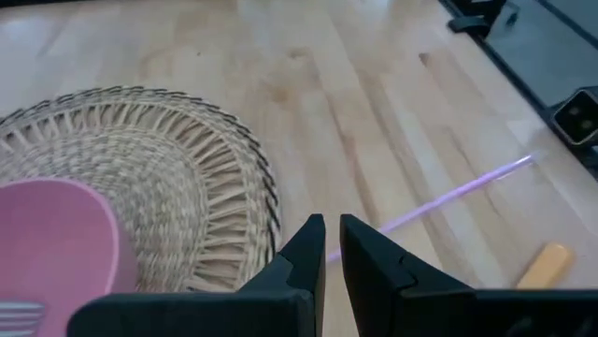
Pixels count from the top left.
Estimate the true distance between the point at [86, 70] and the point at [139, 152].
Answer:
18.4 cm
between the point at [51, 303] and the point at [399, 256] which is further from camera
Answer:
The point at [51, 303]
How far away does the point at [86, 70] sit from the point where this was shot?
Answer:
39.6 cm
